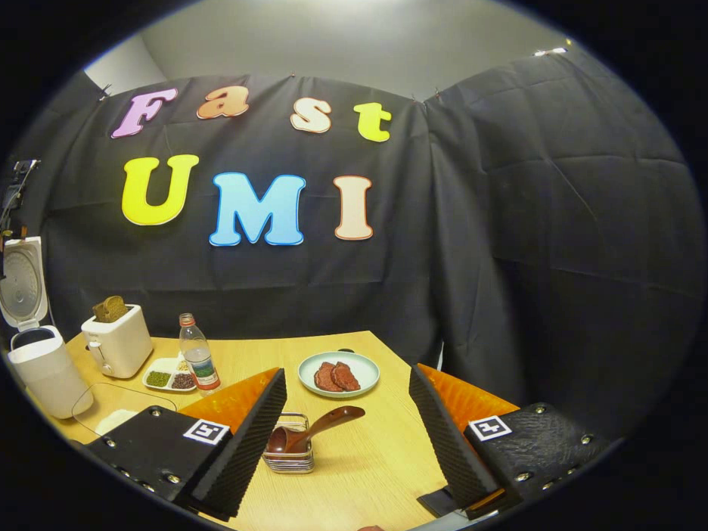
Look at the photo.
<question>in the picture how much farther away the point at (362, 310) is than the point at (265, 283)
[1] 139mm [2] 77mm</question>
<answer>1</answer>
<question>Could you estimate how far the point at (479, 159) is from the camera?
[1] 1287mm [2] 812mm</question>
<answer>2</answer>
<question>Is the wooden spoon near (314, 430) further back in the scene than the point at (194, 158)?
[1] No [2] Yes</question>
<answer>1</answer>
